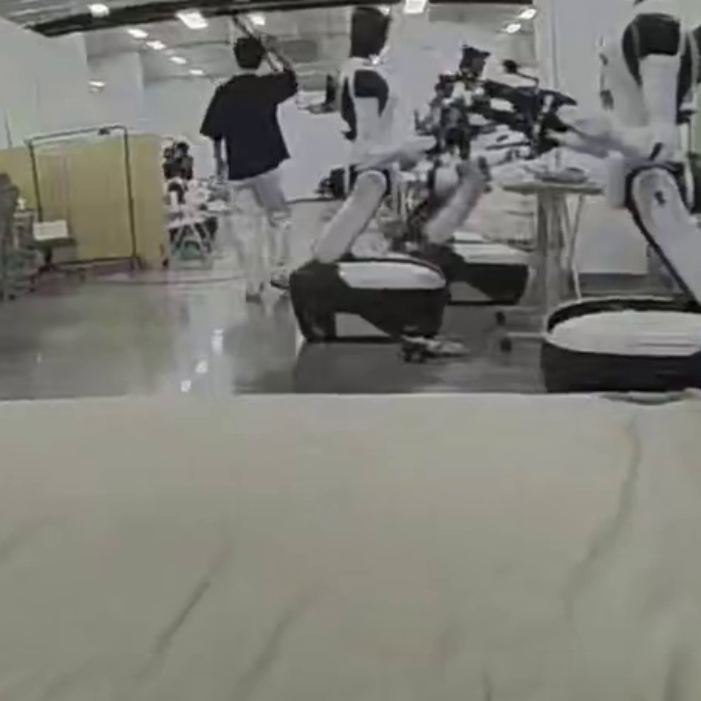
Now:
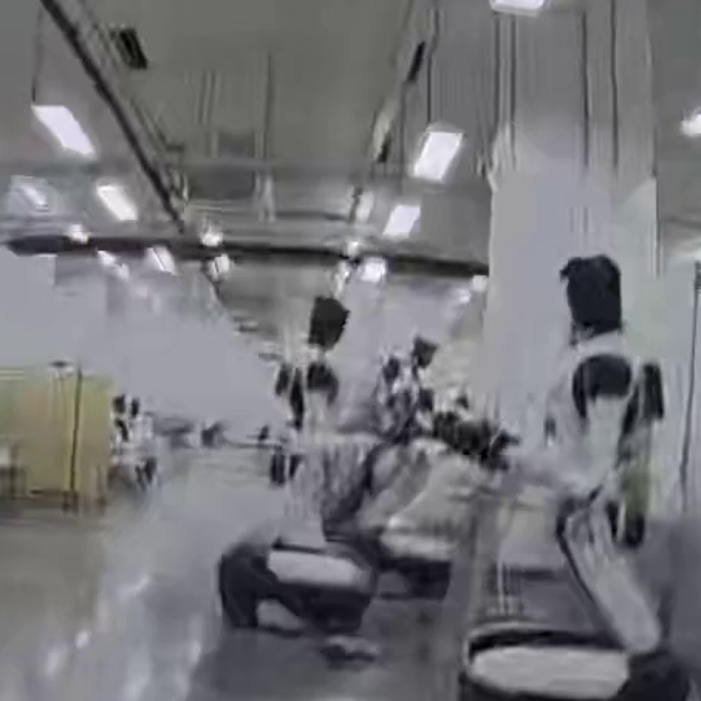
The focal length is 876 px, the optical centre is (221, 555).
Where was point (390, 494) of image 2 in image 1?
[455, 203]
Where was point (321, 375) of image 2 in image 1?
[368, 82]
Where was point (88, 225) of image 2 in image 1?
out of view
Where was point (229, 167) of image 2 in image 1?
out of view
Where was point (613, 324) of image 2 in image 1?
out of view
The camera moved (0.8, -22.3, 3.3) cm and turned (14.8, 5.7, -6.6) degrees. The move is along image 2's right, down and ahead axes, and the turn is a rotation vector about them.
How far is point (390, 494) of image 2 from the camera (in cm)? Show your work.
In image 1: (455, 203)
Lens distortion: too large to triangulate
Depth by eye: about 528.7 cm
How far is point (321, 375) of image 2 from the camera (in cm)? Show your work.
In image 1: (368, 82)
Lens distortion: too large to triangulate
Depth by eye: about 386.2 cm
